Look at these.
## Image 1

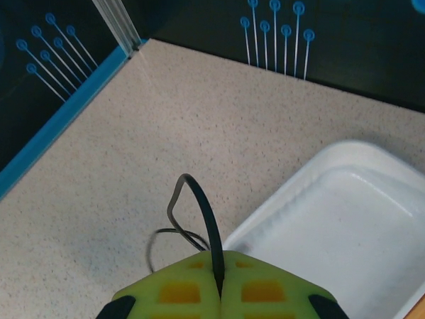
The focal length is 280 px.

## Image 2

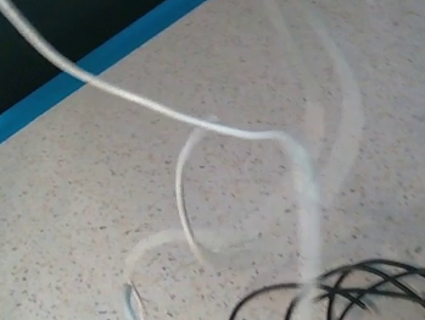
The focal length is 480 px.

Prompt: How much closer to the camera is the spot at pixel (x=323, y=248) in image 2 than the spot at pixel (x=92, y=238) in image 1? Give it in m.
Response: 0.104 metres.

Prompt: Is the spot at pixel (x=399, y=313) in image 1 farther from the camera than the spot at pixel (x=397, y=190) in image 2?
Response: No.

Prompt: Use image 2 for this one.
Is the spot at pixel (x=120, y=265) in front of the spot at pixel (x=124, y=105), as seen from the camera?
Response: Yes.

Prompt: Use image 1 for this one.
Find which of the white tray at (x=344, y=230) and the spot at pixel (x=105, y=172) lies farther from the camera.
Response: The spot at pixel (x=105, y=172).

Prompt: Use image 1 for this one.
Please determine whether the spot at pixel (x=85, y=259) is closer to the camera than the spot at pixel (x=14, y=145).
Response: Yes.

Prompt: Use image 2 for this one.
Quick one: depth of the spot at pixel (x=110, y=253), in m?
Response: 0.380 metres.

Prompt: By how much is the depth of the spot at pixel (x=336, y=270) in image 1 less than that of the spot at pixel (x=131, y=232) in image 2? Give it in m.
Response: 0.061 metres.

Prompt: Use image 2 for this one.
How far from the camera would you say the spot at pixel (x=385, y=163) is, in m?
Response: 0.344 metres.

